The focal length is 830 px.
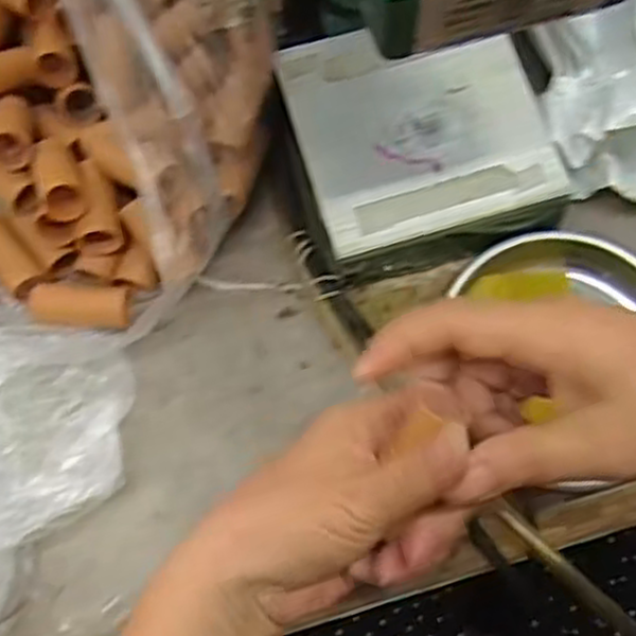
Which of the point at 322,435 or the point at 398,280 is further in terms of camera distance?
the point at 398,280

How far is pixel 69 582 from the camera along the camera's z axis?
0.394m

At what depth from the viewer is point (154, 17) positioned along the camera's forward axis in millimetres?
402

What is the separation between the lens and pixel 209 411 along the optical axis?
425 mm

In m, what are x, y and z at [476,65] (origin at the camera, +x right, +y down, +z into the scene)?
(0.082, -0.131, 0.425)

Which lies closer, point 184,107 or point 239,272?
point 184,107

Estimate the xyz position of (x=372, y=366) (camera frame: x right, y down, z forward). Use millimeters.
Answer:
(19, 17, 287)

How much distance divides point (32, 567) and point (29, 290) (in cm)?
13.6

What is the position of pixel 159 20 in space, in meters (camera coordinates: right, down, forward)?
(-0.076, -0.144, 0.403)

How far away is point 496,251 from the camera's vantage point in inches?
16.52

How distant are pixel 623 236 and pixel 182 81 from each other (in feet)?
0.796

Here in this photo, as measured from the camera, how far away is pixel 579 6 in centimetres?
27.7

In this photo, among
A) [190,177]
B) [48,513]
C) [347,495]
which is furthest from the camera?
[190,177]

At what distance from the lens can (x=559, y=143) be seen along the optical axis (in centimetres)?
41.4

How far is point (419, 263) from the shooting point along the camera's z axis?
43.8 cm

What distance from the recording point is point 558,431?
275mm

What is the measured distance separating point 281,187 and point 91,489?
0.602ft

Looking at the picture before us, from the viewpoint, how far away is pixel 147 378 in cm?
42.6

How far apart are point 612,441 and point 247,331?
21.8 cm

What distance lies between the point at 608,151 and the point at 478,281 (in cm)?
10.0

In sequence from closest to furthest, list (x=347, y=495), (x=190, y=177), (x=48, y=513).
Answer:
(x=347, y=495) → (x=48, y=513) → (x=190, y=177)

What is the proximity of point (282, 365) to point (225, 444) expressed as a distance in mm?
50
